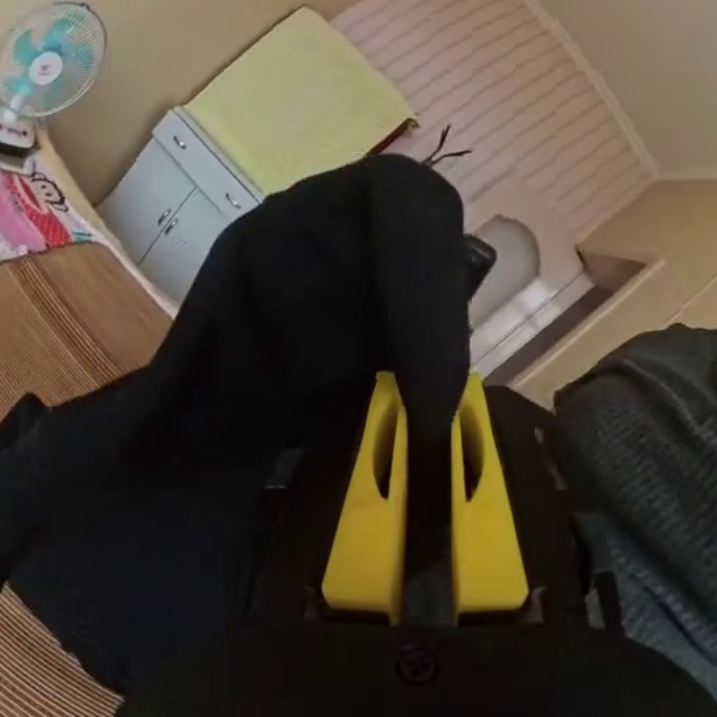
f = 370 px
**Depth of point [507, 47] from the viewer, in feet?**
6.3

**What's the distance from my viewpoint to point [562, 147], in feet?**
7.0

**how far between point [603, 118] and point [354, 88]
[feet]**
6.1

